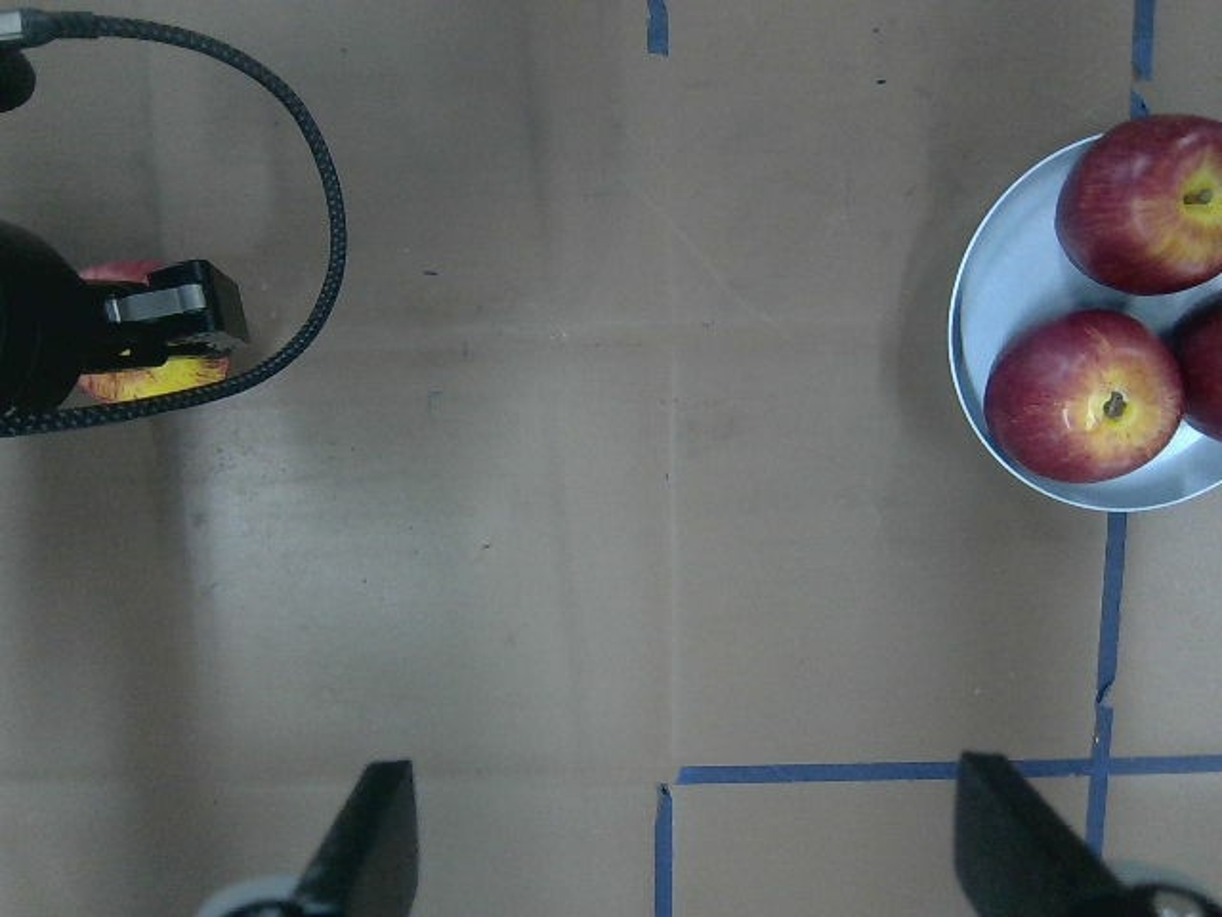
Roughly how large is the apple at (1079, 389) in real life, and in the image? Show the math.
Real size ≈ 7.5 cm
Endpoints: (1050, 321), (1117, 477)
Size in the image = √((1117 - 1050)² + (477 - 321)²) = 170 px
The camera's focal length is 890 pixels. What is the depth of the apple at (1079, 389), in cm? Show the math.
Distance from the camera = focal length · real size / size in the image = 890 · 7.5 / 170 = 39.3 cm
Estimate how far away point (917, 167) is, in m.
0.434
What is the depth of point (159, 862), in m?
0.485
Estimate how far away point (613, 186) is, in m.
0.435
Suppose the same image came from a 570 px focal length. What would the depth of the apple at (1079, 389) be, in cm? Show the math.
Distance from the camera = focal length · real size / size in the image = 570 · 7.5 / 170 = 25.1 cm
